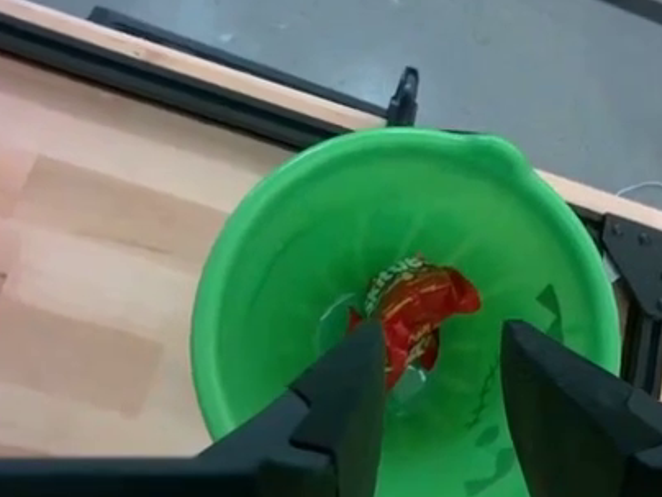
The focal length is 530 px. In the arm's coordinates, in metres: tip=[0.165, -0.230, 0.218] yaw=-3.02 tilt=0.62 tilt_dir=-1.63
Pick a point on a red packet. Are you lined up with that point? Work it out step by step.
Red packet: pixel (417, 310)
Where the gripper would land if lowered straight down: (376, 380)
Offset right in the image ≈ 0.017 m
Offset up in the image ≈ 0.035 m
Image right, in the arm's axes = (cos(yaw), sin(yaw)) = (cos(-3.02), sin(-3.02)) = (-0.993, -0.121)
Image up, in the arm's axes = (-sin(yaw), cos(yaw)) = (0.121, -0.993)
Move = offset right · image right + offset up · image up = 0.017 · (-0.993, -0.121) + 0.035 · (0.121, -0.993) = (-0.013, -0.037) m
Target = tip + move = (0.165, -0.230) + (-0.013, -0.037) = (0.152, -0.267) m
Length of the move = √((-0.013)² + (-0.037)²) = 0.039 m
Lined up (within 0.02 m)? 0.039 ≥ 0.02, so no
